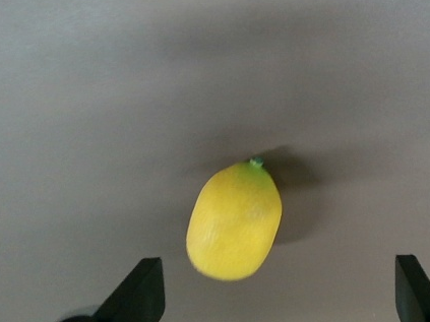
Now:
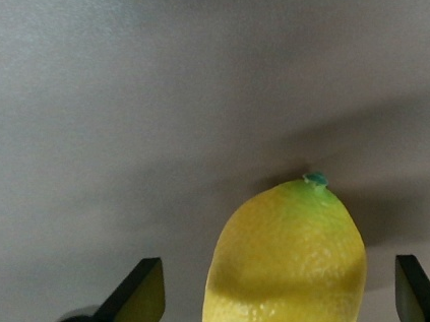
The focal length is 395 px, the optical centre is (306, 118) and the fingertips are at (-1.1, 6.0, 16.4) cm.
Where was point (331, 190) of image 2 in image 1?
[266, 167]
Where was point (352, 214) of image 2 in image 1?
[279, 187]
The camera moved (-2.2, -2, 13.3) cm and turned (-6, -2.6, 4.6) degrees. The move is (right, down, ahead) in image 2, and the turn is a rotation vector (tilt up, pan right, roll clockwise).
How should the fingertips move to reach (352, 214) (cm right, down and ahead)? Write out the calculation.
Match in image 1: (279, 187)
Lens distortion: small
Corrected for the turn = (279, 187) rotated by (6, 2.6, -4.6) degrees = (301, 146)
Disparity in y = 146 − 214 = -68 px
Pixels from centre = 146 − 118 = 28 px
Depth = (focal length × move down − pixels from centre × move ahead) ÷ disparity = (395 × (-2) − 28 × 13.3) ÷ (-68) = (-790 − 372.4) ÷ (-68) = -1162.4 ÷ (-68) = 17.1 cm
Right of the camera = (x − centre x) × depth ÷ focal length = (352 − 306) × 17.1 ÷ 395 = 2.0 cm
Down from the camera = (y − centre y) × depth ÷ focal length = (214 − 118) × 17.1 ÷ 395 = 4.2 cm
From the fingertips = (right, down, depth) − fingertips = (2.0, 4.2, 17.1) − (-1.1, 6.0, 16.4) = (3.1, -1.8, 0.7) cm
Is that point where the fingertips would close? maybe
